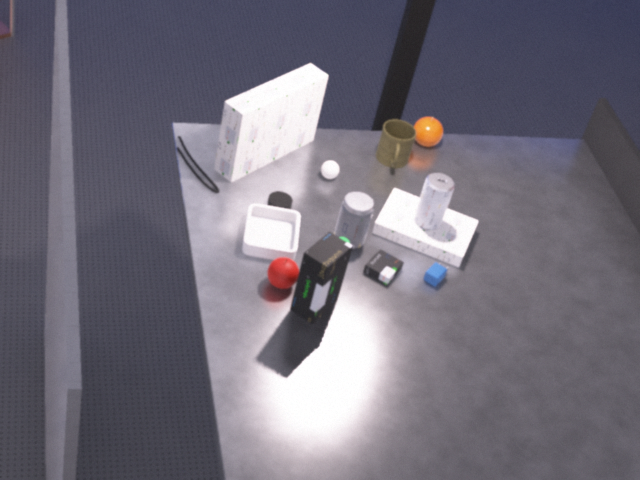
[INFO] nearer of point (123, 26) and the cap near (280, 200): the cap near (280, 200)
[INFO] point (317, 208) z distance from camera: 252 centimetres
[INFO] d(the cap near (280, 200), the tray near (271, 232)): 10 centimetres
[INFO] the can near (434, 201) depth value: 243 centimetres
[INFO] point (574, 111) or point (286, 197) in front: point (286, 197)
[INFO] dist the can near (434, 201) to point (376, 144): 38 centimetres
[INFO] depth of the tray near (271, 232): 242 centimetres
